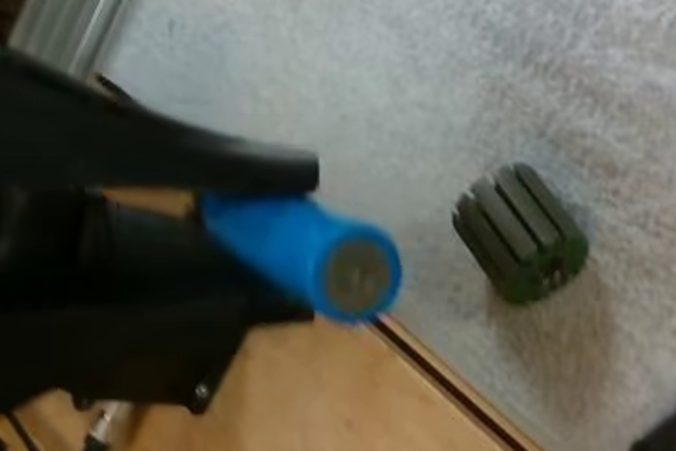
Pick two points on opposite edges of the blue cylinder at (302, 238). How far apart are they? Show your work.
Actual span ≈ 1.7 cm
Edge pixels: (282, 288), (316, 205)
Span in the image = √((316 − 282)² + (288 − 205)²) = 90 px
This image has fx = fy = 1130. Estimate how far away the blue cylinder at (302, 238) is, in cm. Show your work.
Depth = focal length × actual span / span in the image = 1130 × 1.7 / 90 = 21.3 cm
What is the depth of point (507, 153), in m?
0.485
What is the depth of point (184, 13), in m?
0.646
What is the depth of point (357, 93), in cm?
54.8
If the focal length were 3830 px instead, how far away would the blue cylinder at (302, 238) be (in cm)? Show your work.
Depth = focal length × actual span / span in the image = 3830 × 1.7 / 90 = 72.3 cm
